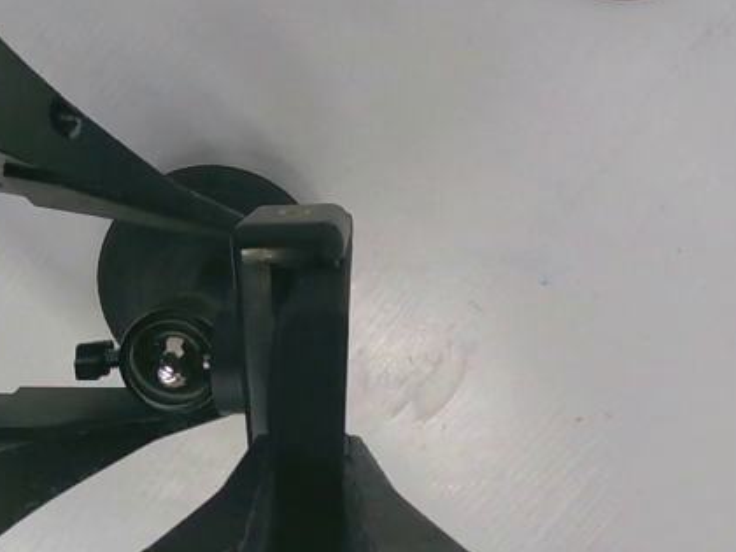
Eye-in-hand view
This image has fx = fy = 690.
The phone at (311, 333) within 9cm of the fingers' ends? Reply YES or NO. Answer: YES.
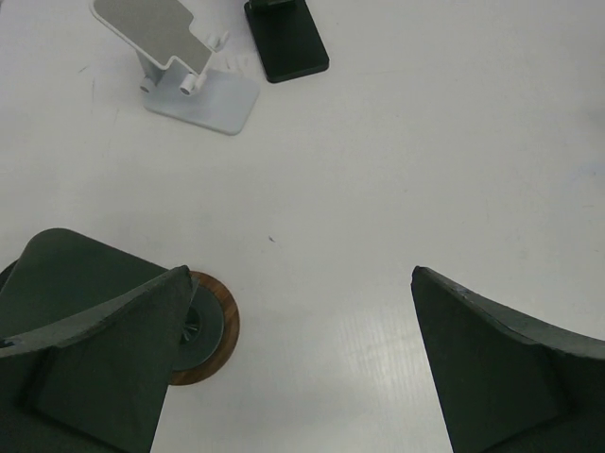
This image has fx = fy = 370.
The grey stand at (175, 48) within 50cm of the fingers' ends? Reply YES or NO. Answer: YES.
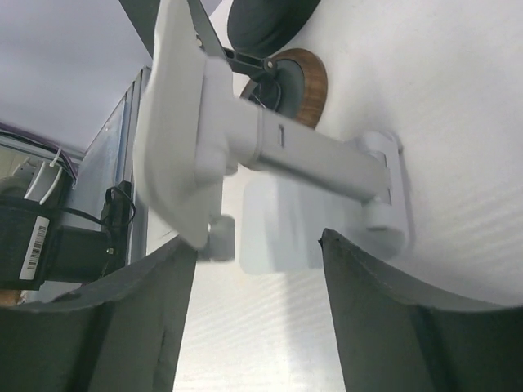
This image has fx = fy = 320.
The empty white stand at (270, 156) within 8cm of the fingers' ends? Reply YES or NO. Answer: YES.
